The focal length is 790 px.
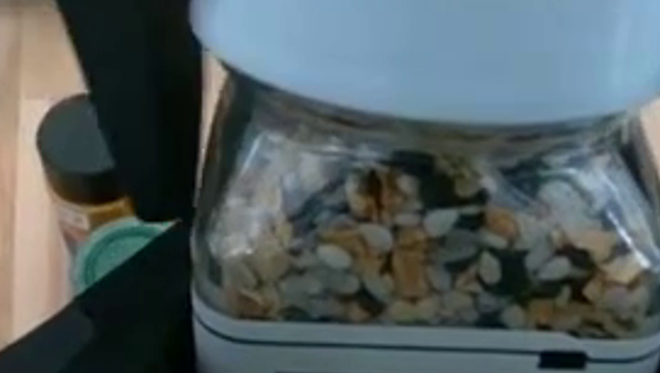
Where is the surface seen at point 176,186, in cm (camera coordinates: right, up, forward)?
(-1.5, 0.0, 8.0)

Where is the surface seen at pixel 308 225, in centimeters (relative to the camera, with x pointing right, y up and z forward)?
(-0.2, -0.3, 6.5)

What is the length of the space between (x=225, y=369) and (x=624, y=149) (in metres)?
0.04

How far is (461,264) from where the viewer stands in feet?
0.21

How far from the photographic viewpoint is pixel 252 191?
6.7 centimetres

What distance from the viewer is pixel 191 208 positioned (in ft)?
0.27

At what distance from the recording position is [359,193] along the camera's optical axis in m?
0.06

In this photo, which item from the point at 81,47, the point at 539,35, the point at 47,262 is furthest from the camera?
the point at 47,262

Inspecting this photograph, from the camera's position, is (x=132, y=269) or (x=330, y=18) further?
(x=132, y=269)

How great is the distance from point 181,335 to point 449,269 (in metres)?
0.03

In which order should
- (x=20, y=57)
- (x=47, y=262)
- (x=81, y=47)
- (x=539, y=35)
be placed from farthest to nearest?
(x=20, y=57)
(x=47, y=262)
(x=81, y=47)
(x=539, y=35)

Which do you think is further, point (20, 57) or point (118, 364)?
point (20, 57)

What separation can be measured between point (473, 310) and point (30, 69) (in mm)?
479

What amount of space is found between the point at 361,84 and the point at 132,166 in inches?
1.19

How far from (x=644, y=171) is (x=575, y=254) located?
11 mm

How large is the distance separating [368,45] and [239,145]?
0.02 m

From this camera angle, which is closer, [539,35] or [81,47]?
[539,35]

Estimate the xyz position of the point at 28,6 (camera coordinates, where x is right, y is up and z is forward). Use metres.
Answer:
(-0.205, 0.122, 0.523)

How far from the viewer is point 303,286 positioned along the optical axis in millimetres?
65

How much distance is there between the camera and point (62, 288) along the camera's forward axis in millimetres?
408

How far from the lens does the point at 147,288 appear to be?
3.13 inches

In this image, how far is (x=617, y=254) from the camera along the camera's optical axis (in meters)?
0.07

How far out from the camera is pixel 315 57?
0.06m
